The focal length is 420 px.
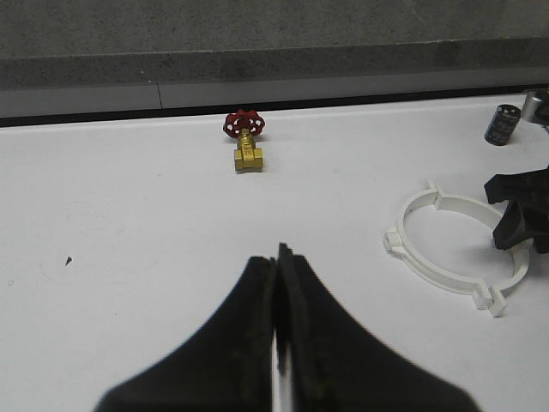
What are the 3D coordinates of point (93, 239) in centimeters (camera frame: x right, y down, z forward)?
(-18.5, 5.4, 43.1)

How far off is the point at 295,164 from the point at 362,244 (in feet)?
0.455

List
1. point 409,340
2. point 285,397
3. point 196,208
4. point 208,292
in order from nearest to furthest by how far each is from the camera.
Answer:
1. point 285,397
2. point 409,340
3. point 208,292
4. point 196,208

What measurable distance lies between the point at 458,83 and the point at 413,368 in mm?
639

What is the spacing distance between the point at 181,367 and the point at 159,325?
0.326 meters

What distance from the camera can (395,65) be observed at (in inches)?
22.99

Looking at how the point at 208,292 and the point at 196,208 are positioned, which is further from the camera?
the point at 196,208

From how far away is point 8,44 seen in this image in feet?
1.679

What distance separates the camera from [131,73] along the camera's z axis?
52.9 cm

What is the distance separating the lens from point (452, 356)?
1.160ft

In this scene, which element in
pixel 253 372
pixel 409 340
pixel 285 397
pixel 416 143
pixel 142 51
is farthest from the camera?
pixel 416 143

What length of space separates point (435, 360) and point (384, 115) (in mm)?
348

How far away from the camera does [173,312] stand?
37.7 cm

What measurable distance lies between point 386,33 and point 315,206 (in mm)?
265

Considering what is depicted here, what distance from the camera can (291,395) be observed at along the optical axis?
79mm

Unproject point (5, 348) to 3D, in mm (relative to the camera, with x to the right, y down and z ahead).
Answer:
(-223, 134, 350)

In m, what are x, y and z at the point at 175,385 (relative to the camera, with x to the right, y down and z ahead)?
(-0.015, 0.029, 0.062)

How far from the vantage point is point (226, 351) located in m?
0.073

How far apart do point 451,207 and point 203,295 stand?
28.9 centimetres

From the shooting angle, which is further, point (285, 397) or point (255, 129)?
point (255, 129)

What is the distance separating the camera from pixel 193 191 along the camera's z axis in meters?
0.483

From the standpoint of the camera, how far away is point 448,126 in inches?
22.87
